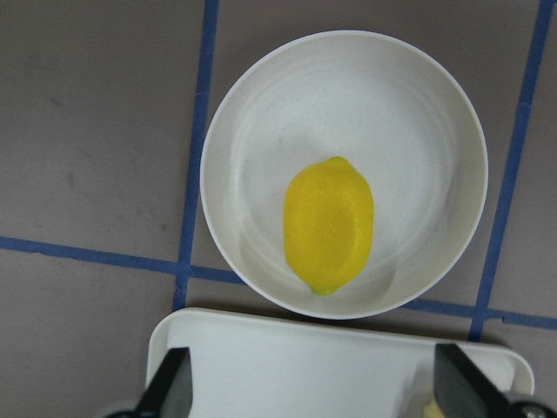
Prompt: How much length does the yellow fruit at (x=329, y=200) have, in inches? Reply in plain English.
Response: Measured end to end, the yellow fruit at (x=329, y=200) is approximately 3.5 in.

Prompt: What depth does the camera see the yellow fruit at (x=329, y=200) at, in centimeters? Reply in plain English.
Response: Seen from the camera, the yellow fruit at (x=329, y=200) lies at a depth of 24.9 cm.

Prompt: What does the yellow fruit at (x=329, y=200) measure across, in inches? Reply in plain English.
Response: The width across the yellow fruit at (x=329, y=200) works out to 2.2 in.

